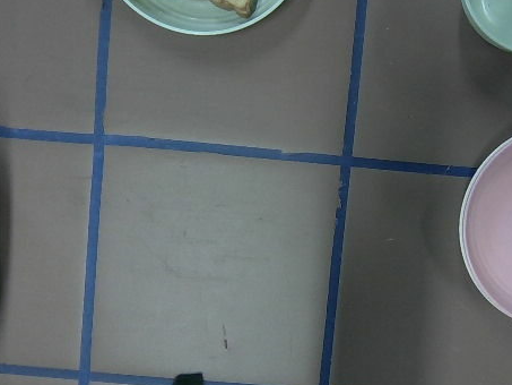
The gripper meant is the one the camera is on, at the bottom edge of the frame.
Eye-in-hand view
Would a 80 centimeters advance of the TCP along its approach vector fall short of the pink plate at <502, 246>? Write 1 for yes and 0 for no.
0
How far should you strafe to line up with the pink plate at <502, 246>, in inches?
Probably 6 inches right.
